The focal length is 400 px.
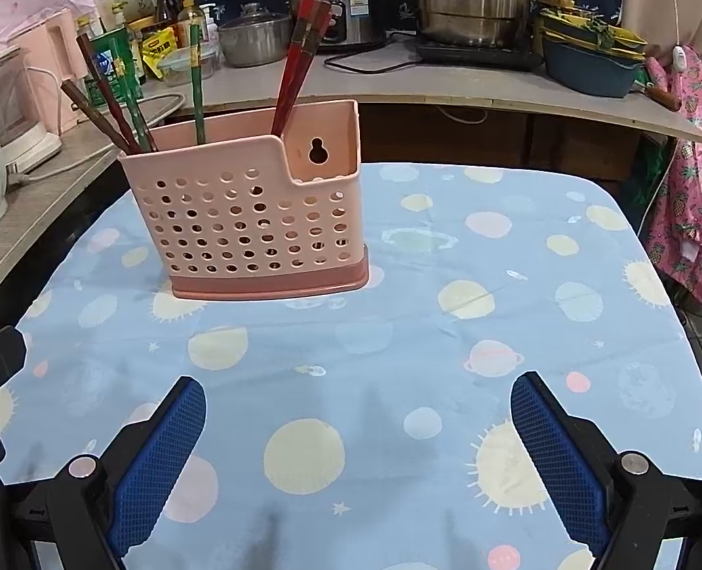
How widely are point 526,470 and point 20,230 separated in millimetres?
563

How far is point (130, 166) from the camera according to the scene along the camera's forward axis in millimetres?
267

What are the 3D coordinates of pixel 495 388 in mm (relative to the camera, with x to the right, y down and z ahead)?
(100, 73, 264)

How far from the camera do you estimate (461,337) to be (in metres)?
0.299

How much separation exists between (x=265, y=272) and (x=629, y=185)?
902 millimetres

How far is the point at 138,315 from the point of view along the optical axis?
1.129 ft

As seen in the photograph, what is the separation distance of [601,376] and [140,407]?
34.9 centimetres

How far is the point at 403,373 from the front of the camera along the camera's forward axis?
0.926 feet

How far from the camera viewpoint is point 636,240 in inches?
14.46

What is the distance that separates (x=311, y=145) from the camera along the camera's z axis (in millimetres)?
320

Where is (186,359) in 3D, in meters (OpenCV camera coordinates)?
(-0.132, 0.060, 0.304)

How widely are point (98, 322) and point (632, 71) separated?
3.163 feet

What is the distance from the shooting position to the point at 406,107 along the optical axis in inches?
28.20

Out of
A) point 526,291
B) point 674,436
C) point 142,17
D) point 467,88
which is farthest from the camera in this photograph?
point 142,17

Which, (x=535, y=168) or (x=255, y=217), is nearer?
(x=255, y=217)

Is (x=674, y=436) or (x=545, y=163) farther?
(x=545, y=163)

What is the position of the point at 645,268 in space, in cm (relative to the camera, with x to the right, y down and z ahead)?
(29.7, -1.4, 33.2)

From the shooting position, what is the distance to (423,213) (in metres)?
0.422

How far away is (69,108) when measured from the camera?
0.614m

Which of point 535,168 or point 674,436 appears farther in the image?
point 535,168

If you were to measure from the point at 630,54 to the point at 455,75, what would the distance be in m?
0.369

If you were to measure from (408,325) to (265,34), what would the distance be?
828 millimetres

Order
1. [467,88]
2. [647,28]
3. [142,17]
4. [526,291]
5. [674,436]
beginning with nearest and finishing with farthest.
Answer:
[674,436] < [526,291] < [467,88] < [647,28] < [142,17]
